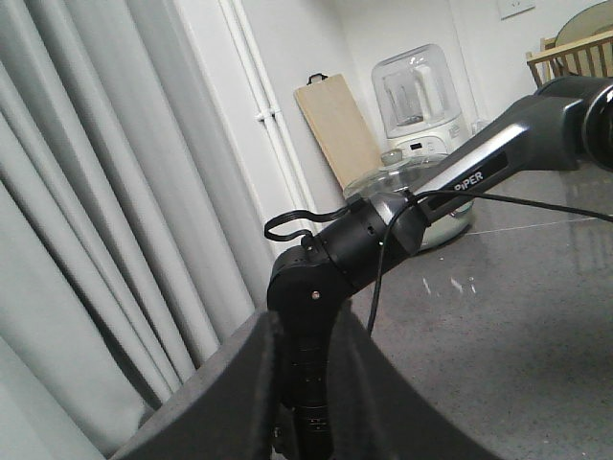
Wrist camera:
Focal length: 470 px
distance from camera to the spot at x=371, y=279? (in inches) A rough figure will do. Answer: 14 in
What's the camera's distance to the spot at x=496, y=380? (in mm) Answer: 539 mm
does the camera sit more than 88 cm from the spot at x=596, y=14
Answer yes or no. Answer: yes
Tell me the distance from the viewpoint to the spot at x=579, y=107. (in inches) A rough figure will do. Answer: 13 in
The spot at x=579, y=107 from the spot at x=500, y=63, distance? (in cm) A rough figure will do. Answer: 115 cm
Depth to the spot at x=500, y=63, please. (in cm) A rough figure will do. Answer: 135 cm
